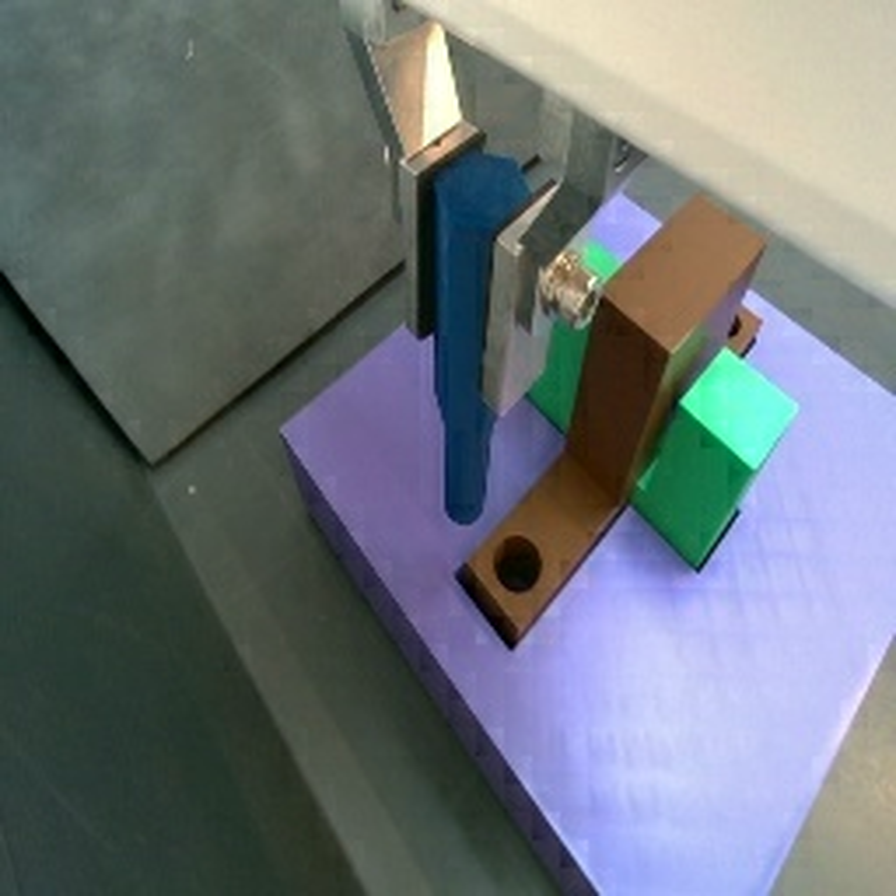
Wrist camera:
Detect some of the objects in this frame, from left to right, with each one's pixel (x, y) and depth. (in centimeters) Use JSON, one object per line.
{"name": "dark gray plate", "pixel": [190, 190], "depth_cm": 31.5}
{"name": "green plastic block", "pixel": [554, 393], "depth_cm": 25.0}
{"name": "purple base block", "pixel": [663, 729], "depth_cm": 19.9}
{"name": "brown plastic bracket", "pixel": [677, 302], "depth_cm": 18.2}
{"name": "green plastic block", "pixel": [729, 421], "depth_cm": 19.0}

